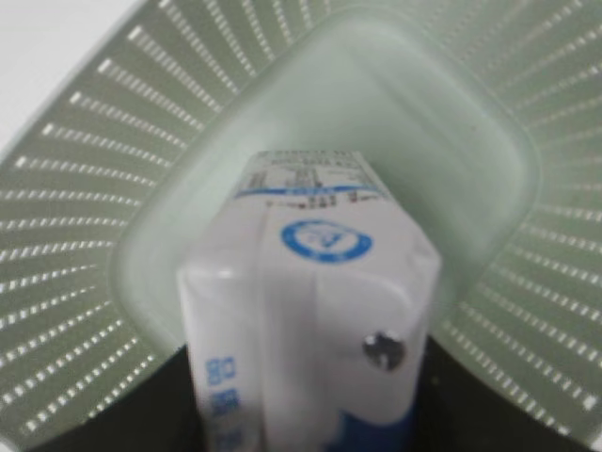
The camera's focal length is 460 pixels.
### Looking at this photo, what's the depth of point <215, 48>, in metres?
That's 0.166 metres.

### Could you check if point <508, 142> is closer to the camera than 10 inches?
Yes.

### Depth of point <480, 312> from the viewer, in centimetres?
Its depth is about 19.4 centimetres.

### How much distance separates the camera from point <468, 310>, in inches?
Estimated at 7.8 inches.

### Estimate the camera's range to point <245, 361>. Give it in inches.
Maybe 2.5 inches.

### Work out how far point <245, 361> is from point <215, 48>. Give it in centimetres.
Just about 13.0 centimetres.

